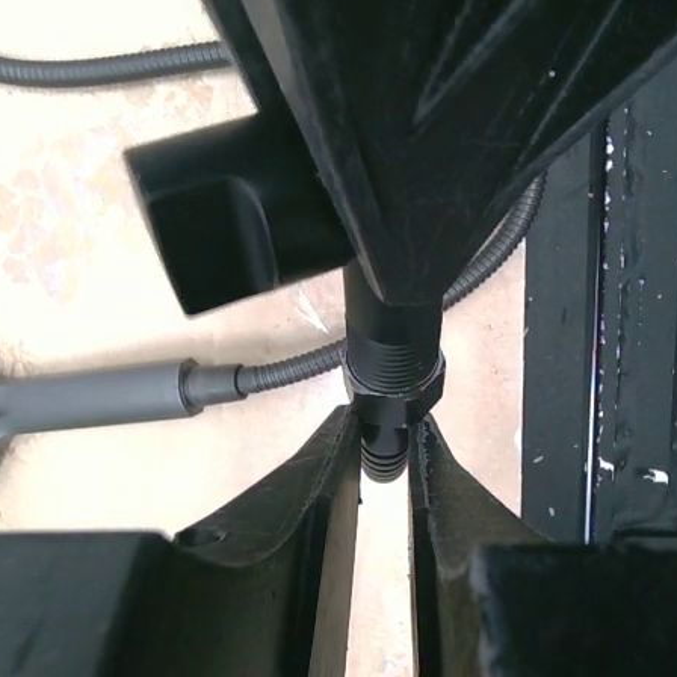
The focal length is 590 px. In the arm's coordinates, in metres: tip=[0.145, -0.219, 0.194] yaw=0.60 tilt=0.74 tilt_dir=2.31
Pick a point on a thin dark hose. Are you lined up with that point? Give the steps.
Thin dark hose: pixel (274, 375)
Spot straight below the gripper: (435, 328)
Gap right in the image: about -0.082 m
Gap up in the image: about -0.022 m
Image right, in the arm's axes = (cos(yaw), sin(yaw)) = (cos(0.60), sin(0.60)) = (0.825, 0.565)
Image up, in the arm's axes = (-sin(yaw), cos(yaw)) = (-0.565, 0.825)
Move = gap right * image right + gap up * image up = -0.082 * (0.825, 0.565) + (-0.022) * (-0.565, 0.825) = (-0.055, -0.064) m
New position = tip + move = (0.145, -0.219) + (-0.055, -0.064) = (0.090, -0.283) m
Distance to move = sqrt((-0.055)^2 + (-0.064)^2) = 0.084 m
Lined up (within 0.02 m)? 0.084 >= 0.02, so no
